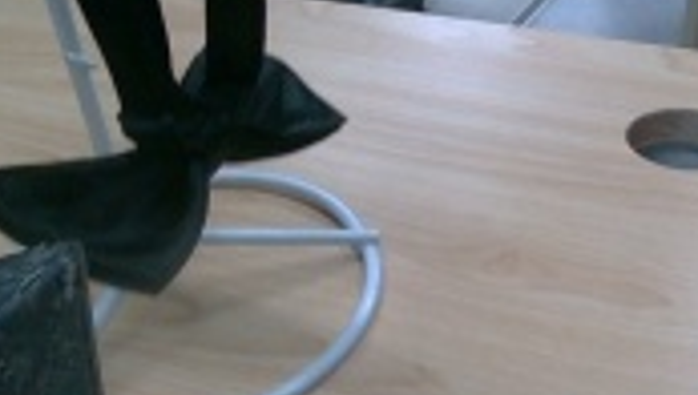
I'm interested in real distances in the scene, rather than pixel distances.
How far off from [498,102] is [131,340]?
0.19 m

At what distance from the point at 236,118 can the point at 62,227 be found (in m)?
0.05

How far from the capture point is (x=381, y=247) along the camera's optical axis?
0.32 meters

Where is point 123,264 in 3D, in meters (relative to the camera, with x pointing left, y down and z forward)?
(0.048, 0.014, 0.193)

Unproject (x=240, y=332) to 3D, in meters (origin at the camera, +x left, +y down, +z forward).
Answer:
(0.034, 0.044, 0.289)

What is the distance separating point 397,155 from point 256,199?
0.06m

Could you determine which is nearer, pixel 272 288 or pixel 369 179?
pixel 272 288

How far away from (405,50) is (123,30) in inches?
10.45

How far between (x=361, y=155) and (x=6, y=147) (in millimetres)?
160

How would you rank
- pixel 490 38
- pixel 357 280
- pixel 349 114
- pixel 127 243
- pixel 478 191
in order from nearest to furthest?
pixel 127 243, pixel 357 280, pixel 478 191, pixel 349 114, pixel 490 38

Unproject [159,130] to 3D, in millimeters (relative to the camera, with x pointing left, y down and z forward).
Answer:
(42, -15, 204)

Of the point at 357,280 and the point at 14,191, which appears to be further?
the point at 357,280

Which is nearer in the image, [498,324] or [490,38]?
[498,324]

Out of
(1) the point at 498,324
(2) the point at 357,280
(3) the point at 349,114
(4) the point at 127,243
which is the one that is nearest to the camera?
(4) the point at 127,243

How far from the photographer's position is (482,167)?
35.1 centimetres

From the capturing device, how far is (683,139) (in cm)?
35.5

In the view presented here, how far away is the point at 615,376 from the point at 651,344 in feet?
0.06

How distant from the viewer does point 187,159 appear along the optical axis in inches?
8.14

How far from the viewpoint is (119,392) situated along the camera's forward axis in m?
0.27

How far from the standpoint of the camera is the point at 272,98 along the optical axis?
22.5cm

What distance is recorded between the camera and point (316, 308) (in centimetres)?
29.4

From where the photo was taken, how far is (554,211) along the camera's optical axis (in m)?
0.32

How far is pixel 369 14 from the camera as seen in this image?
1.599 feet
